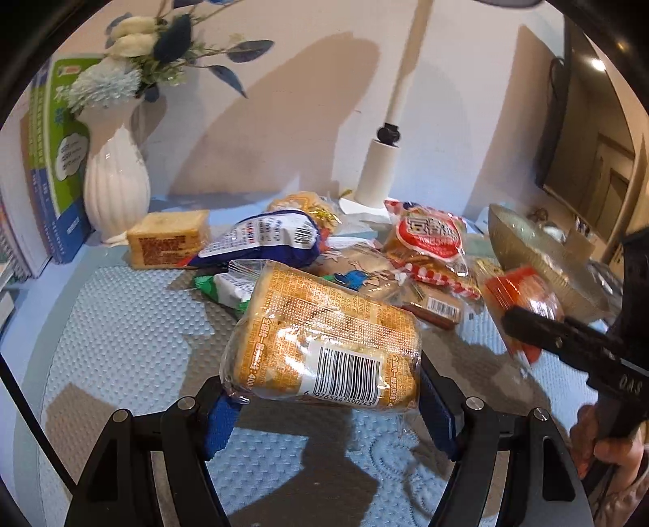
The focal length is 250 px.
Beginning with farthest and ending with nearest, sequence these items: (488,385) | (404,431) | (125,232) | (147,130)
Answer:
(147,130)
(125,232)
(488,385)
(404,431)

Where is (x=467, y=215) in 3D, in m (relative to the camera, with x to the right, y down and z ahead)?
(0.327, -0.155, 0.492)

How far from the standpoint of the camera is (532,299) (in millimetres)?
115

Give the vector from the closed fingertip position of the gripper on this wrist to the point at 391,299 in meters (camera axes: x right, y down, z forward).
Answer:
(0.049, -0.023, 0.048)

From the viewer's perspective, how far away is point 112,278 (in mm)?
170

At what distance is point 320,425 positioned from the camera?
0.417ft

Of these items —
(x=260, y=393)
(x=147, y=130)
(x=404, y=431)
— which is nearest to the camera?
(x=260, y=393)

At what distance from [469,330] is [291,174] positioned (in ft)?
1.127

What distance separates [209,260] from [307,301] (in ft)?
0.358

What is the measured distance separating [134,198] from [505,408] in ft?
1.396

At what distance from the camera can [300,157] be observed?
36.5 cm

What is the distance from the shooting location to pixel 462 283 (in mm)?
222

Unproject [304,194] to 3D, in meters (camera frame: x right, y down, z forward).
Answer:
(-0.024, -0.105, 0.285)

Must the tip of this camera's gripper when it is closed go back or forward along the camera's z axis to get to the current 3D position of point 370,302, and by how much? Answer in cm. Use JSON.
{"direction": "back", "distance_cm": 2.5}

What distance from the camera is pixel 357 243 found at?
22.4 centimetres

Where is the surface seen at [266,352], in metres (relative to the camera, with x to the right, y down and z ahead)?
(-0.020, 0.024, 0.081)

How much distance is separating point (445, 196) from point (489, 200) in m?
0.141

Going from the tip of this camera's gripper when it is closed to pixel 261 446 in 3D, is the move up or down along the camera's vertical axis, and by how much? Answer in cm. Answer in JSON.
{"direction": "down", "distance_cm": 5.3}

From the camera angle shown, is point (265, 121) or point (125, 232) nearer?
point (125, 232)

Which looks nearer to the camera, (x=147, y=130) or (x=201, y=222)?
(x=201, y=222)

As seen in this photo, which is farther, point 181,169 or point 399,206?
point 181,169

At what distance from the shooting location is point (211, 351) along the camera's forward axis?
0.150 meters

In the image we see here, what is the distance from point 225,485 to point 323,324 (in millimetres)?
101

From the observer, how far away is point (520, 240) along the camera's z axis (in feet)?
0.726

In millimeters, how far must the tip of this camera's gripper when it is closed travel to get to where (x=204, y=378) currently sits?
78

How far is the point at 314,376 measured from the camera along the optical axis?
0.083 meters

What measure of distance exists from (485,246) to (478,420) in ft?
1.188
